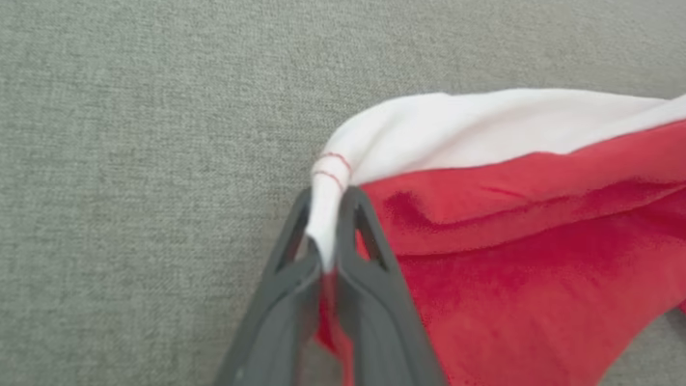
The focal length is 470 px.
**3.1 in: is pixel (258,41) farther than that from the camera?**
yes

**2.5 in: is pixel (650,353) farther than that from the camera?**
yes

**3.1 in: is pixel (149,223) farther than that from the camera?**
yes

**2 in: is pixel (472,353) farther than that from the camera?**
yes

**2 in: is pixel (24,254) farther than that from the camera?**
yes

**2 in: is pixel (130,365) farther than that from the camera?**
yes

